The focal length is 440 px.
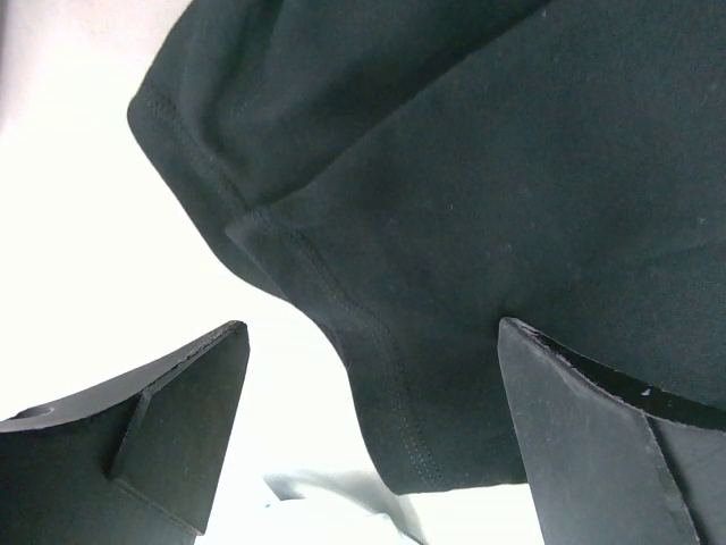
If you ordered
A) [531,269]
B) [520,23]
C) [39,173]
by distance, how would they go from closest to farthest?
[520,23] → [531,269] → [39,173]

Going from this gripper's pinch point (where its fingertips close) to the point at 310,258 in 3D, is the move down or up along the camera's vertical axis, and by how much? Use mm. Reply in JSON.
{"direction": "up", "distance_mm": 25}

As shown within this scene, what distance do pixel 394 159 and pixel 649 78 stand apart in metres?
0.07

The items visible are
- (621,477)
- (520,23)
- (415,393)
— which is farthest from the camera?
(415,393)

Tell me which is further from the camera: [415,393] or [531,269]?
[415,393]

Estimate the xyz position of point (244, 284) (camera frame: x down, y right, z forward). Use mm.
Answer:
(5, -61, 218)

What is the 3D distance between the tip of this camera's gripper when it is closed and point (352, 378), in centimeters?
5.5

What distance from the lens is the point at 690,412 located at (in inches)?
2.84

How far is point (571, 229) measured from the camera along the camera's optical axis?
12.4cm

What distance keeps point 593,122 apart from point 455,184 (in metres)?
0.04

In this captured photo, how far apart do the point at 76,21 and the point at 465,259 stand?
0.619 feet

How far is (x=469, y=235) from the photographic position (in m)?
0.14

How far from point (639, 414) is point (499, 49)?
8.8cm

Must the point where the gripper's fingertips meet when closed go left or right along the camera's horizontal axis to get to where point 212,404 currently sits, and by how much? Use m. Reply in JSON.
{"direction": "left", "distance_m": 0.042}

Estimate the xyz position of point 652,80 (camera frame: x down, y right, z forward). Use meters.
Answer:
(-0.043, 0.063, 0.097)

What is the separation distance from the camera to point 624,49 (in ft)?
0.32

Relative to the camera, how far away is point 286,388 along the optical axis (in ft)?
0.82

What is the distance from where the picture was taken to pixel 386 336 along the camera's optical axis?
0.18 meters

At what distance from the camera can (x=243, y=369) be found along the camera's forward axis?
144 mm

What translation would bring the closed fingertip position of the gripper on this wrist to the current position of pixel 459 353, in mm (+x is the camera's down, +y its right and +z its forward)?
(11, 34, 19)

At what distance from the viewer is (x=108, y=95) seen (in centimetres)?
19.8

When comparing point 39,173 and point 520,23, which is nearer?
point 520,23

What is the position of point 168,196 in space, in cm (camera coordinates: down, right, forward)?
(-3.7, -9.7, 21.4)

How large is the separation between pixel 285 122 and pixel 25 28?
0.15 meters

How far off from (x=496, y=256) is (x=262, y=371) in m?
0.16

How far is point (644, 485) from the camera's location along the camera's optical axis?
68 millimetres

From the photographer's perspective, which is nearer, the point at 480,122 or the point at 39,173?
the point at 480,122
